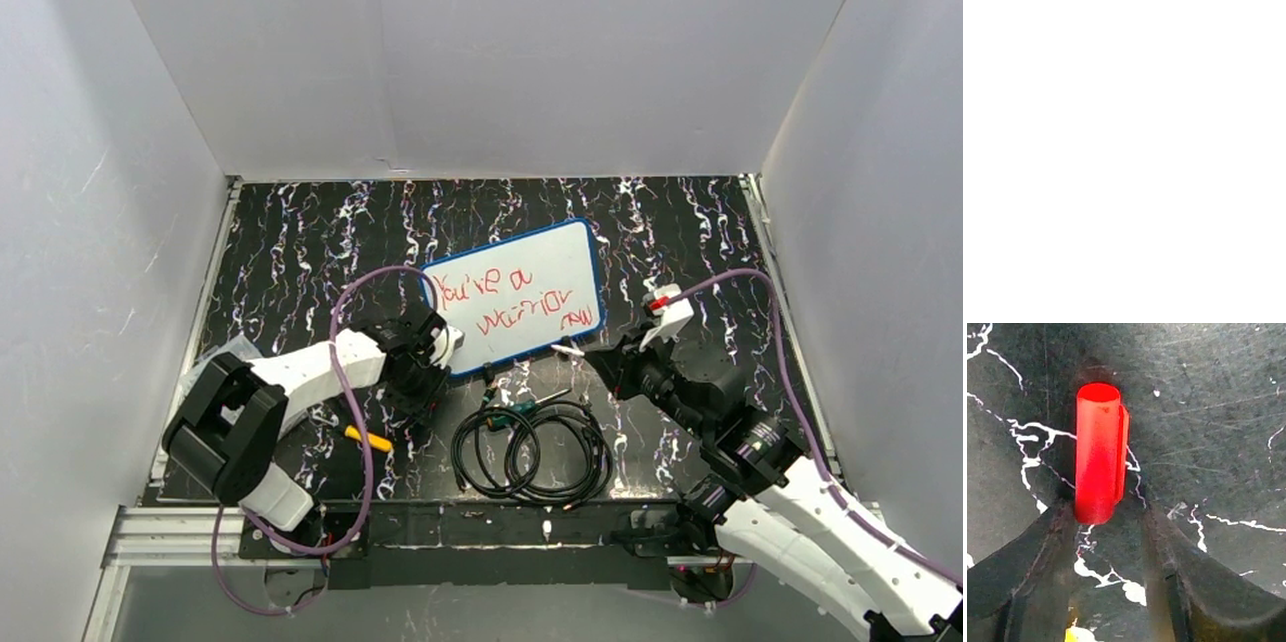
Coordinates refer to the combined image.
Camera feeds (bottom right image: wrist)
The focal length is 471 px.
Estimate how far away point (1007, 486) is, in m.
0.14
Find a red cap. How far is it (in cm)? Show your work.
Position in the image: (1101, 450)
Opposite edges: (1076, 453), (1127, 454)
Apparent size = sqrt((1127 - 1076)^2 + (454 - 453)^2) = 51 px
Physical size: about 1.4 cm
Distance = focal length * physical size / apparent size = 471 * 1.4 / 51 = 12.9 cm
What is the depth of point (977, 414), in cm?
12.5
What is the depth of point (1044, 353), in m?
0.12
